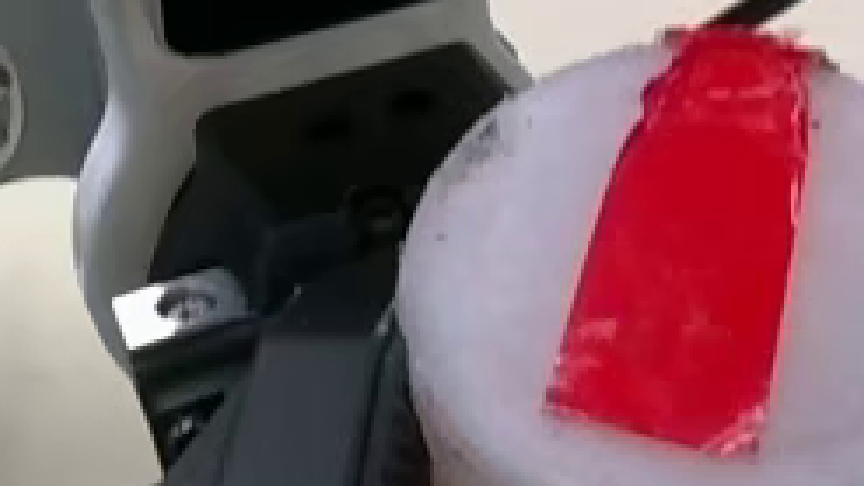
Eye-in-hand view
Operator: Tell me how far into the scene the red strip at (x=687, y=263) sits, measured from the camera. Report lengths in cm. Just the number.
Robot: 7.9
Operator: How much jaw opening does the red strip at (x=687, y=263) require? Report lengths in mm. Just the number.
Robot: 11
